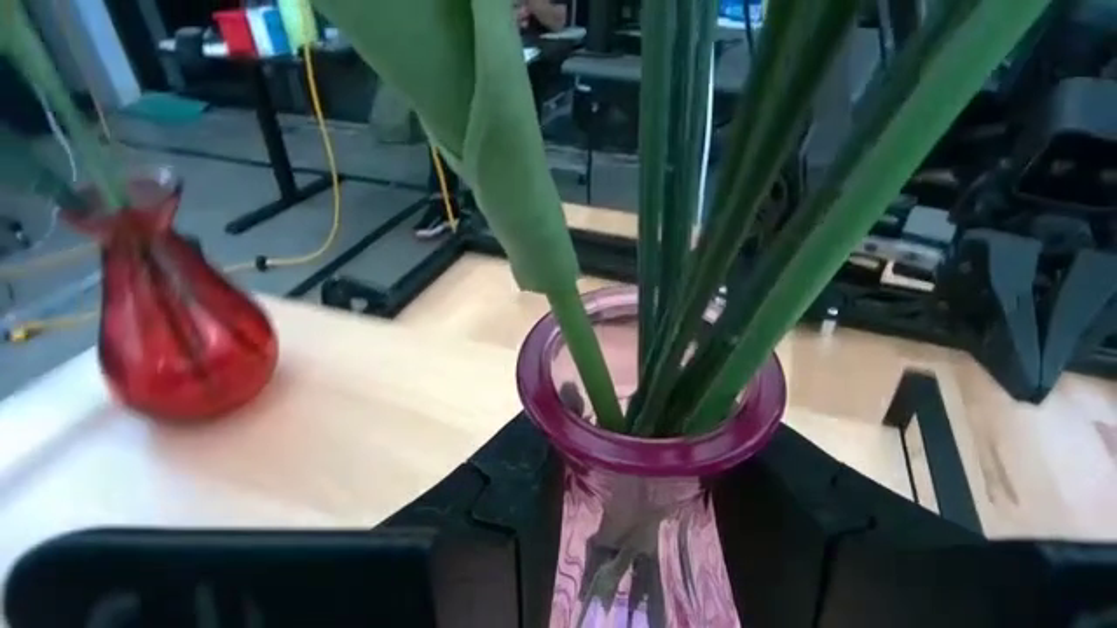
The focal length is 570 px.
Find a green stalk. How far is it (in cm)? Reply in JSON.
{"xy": [971, 34], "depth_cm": 5.0}
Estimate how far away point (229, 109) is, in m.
4.200
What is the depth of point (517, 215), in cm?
7.0
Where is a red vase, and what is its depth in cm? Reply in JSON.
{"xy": [187, 349], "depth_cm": 23.9}
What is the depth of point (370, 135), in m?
3.682
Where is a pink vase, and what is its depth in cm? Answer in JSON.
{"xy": [641, 576], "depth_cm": 9.5}
